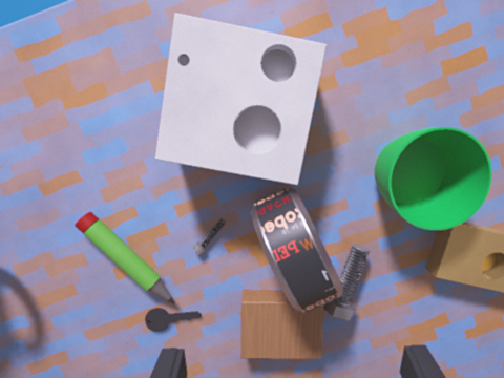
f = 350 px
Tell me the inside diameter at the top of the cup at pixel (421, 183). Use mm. 68
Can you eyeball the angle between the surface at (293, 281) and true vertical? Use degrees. 86
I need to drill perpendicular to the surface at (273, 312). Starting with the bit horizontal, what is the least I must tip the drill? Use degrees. 90
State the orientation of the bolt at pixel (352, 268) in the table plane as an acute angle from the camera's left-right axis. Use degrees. 73
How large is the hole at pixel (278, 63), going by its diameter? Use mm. 22
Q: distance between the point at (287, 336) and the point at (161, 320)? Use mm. 109
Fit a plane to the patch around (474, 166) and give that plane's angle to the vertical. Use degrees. 5
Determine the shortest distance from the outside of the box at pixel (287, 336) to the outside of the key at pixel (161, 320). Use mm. 35
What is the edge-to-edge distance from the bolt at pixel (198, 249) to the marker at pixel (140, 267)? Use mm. 37
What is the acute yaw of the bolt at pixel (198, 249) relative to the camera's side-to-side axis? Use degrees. 50
